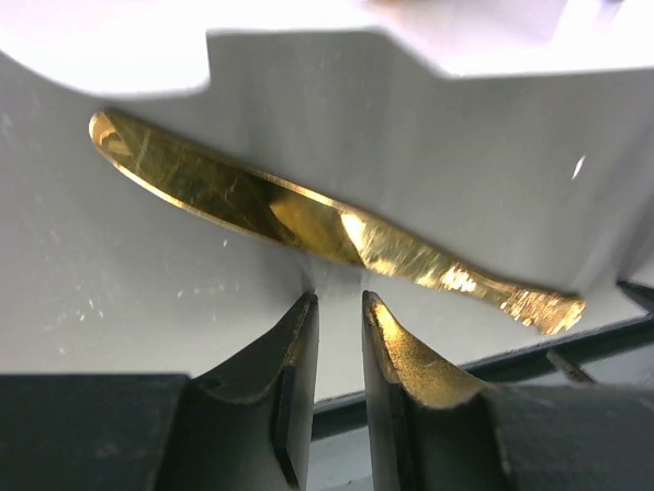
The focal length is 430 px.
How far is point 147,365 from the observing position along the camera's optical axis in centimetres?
15.0

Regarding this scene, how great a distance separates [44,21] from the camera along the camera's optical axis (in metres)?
0.078

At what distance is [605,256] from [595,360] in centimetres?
12.5

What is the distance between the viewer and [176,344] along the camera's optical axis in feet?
0.482

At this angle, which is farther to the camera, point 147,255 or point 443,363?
point 147,255

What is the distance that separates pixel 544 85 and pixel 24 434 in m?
0.133

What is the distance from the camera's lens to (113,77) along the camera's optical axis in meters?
0.086

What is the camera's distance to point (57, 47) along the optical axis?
8.1 centimetres

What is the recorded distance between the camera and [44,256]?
0.109 metres

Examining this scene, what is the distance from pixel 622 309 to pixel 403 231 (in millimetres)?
176

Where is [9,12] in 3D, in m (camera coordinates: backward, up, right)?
(-0.076, 0.041, -0.055)

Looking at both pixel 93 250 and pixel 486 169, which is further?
pixel 486 169

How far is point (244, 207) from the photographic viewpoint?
0.116 metres

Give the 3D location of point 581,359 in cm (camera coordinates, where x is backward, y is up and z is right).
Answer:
(-27.5, -7.5, 16.7)

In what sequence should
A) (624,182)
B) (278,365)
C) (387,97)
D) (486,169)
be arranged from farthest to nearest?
(624,182)
(486,169)
(387,97)
(278,365)

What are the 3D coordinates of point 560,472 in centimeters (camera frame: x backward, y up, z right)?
(-2.9, -1.6, 1.6)

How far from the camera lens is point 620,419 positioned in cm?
3.1

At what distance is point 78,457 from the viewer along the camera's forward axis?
0.031 metres

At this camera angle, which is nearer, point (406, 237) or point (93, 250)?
point (93, 250)

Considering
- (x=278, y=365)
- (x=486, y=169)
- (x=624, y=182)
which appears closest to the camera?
(x=278, y=365)

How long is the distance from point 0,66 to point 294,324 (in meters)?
0.081

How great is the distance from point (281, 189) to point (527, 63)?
0.237ft

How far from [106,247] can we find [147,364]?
0.179 ft
